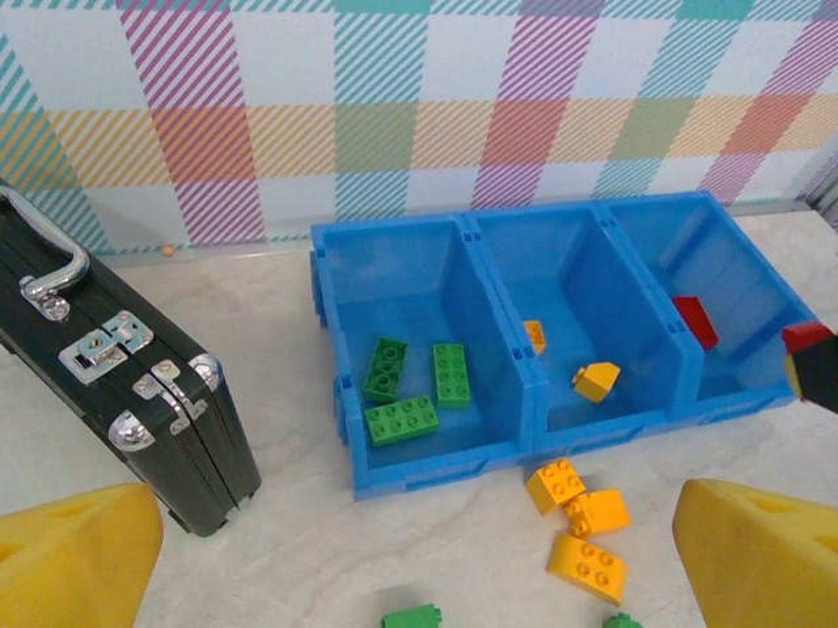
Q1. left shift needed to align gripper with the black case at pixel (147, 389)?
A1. Yes.

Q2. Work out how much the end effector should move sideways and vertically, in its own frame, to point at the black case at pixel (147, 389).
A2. Move the gripper 13.5 cm left and 7.5 cm down.

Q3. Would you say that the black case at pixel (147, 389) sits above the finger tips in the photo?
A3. Yes.

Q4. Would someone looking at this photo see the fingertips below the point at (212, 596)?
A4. No.

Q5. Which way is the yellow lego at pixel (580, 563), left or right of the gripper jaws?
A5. Right!

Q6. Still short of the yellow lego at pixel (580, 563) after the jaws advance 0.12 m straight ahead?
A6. Yes.

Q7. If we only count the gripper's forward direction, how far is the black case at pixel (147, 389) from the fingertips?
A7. 15.0 cm more.

